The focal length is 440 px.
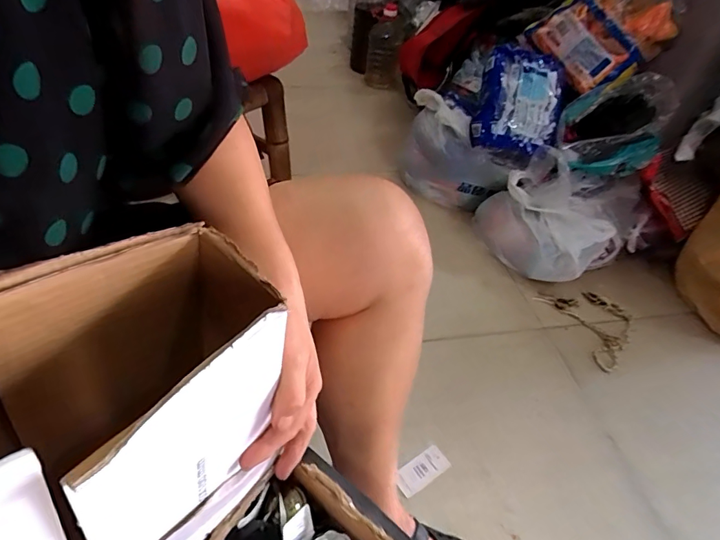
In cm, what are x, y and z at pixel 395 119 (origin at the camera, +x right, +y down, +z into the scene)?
(13.1, -55.7, 163.5)

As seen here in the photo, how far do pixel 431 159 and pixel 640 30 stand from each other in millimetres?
488

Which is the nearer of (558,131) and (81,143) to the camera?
(81,143)

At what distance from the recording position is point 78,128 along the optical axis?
24.9 centimetres

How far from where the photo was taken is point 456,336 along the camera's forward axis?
0.945 meters

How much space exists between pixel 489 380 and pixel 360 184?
1.921 ft

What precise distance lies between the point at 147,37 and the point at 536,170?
2.967 ft

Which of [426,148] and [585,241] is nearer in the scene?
[585,241]

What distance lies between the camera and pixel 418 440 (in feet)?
2.389

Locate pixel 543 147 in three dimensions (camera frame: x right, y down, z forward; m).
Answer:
(0.391, -0.261, 0.941)

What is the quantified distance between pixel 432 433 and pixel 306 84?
1.651 m

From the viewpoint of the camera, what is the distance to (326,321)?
42.4 cm

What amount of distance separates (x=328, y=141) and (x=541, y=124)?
3.427ft

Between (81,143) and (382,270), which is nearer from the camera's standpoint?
(81,143)

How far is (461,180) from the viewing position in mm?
1079

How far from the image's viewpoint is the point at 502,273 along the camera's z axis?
3.398 ft

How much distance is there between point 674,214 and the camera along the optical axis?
98.0 cm

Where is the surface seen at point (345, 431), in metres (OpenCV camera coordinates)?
(-0.015, 0.172, 0.469)

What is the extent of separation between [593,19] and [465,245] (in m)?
0.540

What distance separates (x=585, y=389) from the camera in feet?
2.611

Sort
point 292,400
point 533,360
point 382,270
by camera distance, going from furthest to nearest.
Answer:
point 533,360
point 382,270
point 292,400

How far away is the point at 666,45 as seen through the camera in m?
0.873

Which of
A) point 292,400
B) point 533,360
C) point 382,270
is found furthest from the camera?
point 533,360
